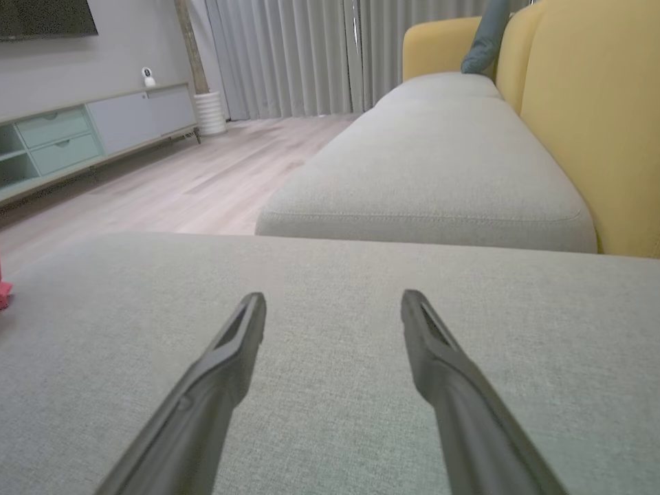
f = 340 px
estimated 3D distance, the yellow backrest at pixel x=658, y=124 to pixel x=76, y=51 - 3.2 metres
line length pixel x=79, y=33 to the low cabinet at pixel x=60, y=141 - 0.9 metres
sensor-to-pixel x=79, y=33 distance - 2.3 metres
the low cabinet at pixel x=60, y=141 or pixel x=163, y=96 farther away - Pixel x=163, y=96
more distant of the yellow backrest at pixel x=658, y=124 / pixel x=645, y=380 - The yellow backrest at pixel x=658, y=124
camera range to pixel x=150, y=112 - 2.6 metres
deeper object, pixel x=615, y=419 vs pixel x=76, y=51 - Pixel x=76, y=51
lens-to-pixel x=390, y=298 distance - 0.3 metres
